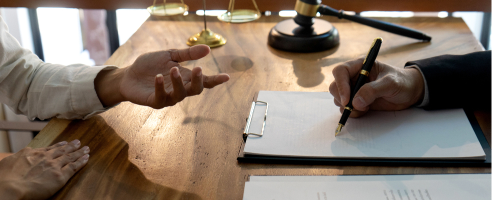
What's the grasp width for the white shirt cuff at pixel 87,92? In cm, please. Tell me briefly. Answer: Just about 7.7cm.
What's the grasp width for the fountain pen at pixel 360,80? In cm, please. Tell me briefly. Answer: Just about 1.1cm.
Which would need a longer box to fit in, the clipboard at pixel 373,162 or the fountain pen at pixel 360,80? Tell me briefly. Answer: The clipboard is physically larger.
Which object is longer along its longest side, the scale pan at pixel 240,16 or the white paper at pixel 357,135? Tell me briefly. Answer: In real life, the white paper.
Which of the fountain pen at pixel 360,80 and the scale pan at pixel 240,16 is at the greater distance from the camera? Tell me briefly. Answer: The scale pan is deeper.
